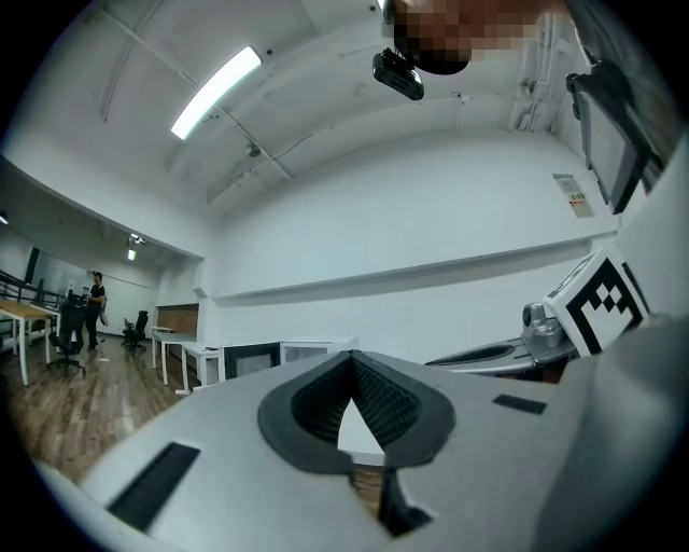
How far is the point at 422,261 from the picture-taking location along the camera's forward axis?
41.62 inches

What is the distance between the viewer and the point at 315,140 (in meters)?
1.44

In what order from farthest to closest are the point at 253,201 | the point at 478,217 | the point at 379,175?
the point at 253,201
the point at 379,175
the point at 478,217

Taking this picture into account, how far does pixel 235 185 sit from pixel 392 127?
2.13 metres

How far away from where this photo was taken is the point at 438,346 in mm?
986

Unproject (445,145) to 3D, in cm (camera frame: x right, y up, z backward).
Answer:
(97.5, 129.2, -120.7)

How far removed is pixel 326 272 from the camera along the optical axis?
1.33 m

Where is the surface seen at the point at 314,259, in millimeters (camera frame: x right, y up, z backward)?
(-279, 139, -1402)

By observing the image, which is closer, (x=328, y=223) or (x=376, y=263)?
(x=376, y=263)

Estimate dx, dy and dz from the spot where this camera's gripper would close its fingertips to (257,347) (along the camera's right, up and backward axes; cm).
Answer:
(-42.7, -28.9, -56.4)

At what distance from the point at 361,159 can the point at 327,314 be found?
63.95 inches

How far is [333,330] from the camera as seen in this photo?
4.302ft

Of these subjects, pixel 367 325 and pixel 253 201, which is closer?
pixel 367 325

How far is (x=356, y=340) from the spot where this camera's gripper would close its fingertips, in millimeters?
846

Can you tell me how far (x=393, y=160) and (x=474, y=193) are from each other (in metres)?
0.82

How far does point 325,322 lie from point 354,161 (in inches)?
66.02

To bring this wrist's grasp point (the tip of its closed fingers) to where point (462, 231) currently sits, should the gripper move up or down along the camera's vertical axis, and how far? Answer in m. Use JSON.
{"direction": "up", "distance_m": 0.366}

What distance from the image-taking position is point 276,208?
181.5 centimetres

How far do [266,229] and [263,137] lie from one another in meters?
1.09

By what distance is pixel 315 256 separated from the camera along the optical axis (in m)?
1.41

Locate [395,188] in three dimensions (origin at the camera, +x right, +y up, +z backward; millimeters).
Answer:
(426, 760, -1287)

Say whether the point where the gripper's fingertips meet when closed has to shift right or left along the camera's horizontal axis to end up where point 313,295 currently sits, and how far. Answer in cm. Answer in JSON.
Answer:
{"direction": "left", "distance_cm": 30.8}

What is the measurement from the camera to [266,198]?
196.6cm

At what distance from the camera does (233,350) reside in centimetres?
56.2

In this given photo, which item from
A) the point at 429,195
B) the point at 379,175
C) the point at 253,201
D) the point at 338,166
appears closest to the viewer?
the point at 429,195

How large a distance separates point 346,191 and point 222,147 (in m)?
1.69

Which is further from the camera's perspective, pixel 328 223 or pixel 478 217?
pixel 328 223
